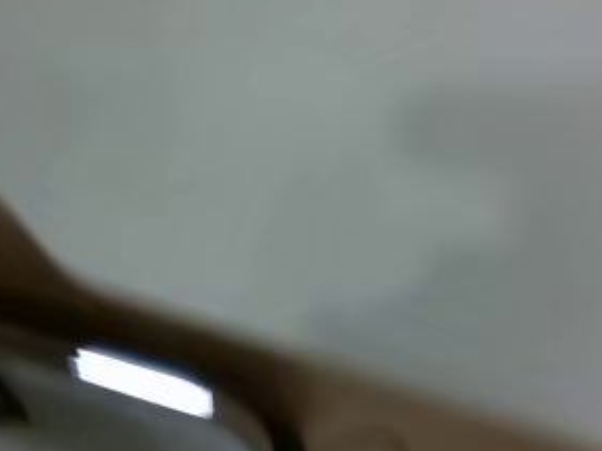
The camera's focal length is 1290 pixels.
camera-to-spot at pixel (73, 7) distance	46.2 cm
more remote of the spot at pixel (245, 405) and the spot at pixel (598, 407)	The spot at pixel (245, 405)
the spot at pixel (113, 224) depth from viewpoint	46.7 cm
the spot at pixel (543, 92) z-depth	45.9 cm
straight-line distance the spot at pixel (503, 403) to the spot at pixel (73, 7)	20.9 cm
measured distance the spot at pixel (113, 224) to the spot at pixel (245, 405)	91.5 cm
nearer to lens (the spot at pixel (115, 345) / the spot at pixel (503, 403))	The spot at pixel (503, 403)
